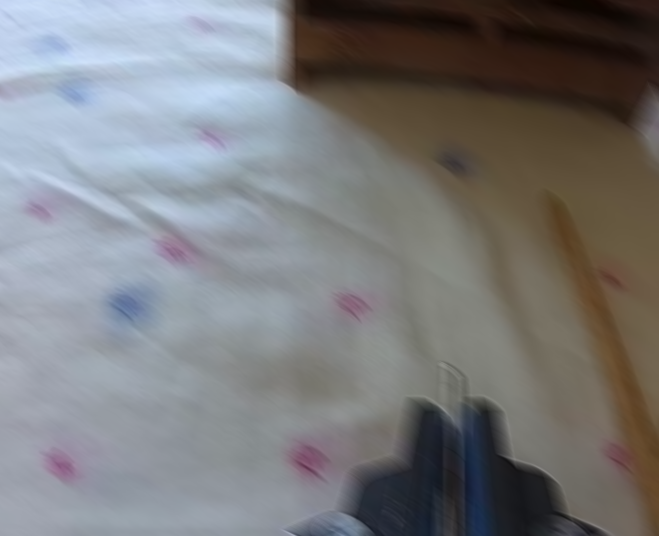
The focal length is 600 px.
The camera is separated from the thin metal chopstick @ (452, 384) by 136 mm.
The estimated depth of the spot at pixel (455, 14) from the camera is 183 mm.
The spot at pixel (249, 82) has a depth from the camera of 208 mm.
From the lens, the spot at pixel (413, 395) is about 138 mm away.
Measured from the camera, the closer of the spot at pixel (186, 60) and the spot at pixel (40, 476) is the spot at pixel (40, 476).
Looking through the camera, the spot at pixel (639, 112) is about 206 mm away.
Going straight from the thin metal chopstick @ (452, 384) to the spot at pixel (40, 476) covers 100 mm.
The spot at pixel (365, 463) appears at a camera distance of 128 mm.
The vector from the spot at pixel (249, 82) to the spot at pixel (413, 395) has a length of 129 mm.
